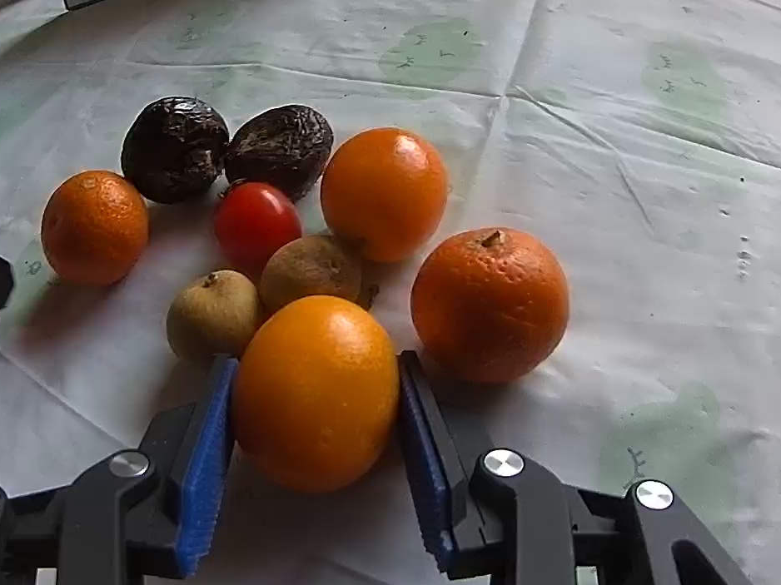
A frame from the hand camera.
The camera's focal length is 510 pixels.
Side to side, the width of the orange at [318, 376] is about 34 millimetres.
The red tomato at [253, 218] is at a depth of 148 millimetres.
